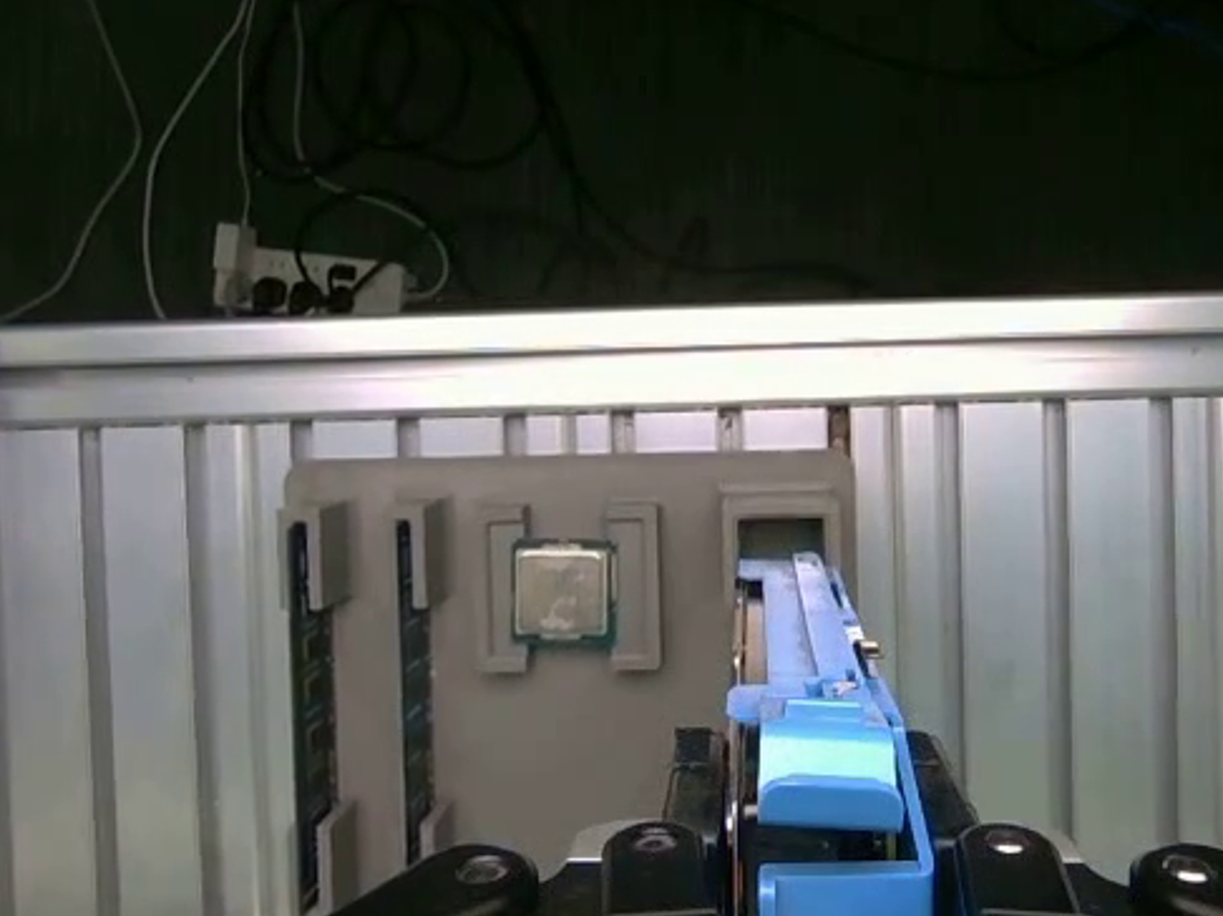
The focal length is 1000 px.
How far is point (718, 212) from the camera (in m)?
1.19
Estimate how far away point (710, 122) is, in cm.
119.0
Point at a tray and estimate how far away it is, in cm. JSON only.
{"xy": [685, 504], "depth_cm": 35.5}
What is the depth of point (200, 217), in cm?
119.3
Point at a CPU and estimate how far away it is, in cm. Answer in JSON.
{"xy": [562, 590], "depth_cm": 34.6}
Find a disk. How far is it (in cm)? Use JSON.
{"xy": [806, 642], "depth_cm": 18.4}
